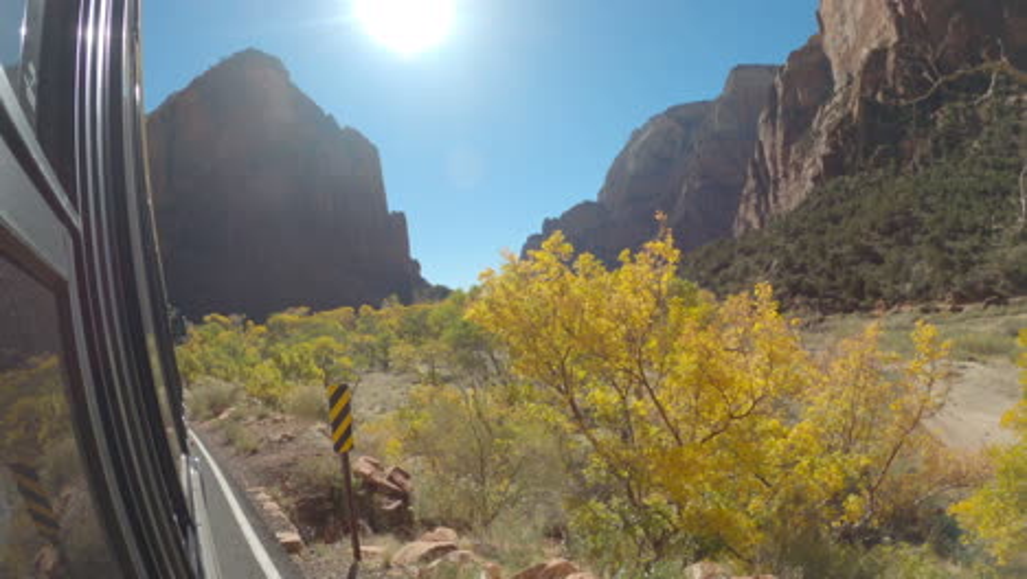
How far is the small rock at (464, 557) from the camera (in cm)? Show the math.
Endpoints: (445, 557), (479, 557)
True size ≈ 32.4 cm
Size in the image = 479 - 445 = 34 px
Focal length ≈ 550 px
Distance = focal length * true size / size in the image = 550 * 32.4 / 34 = 524.1 cm
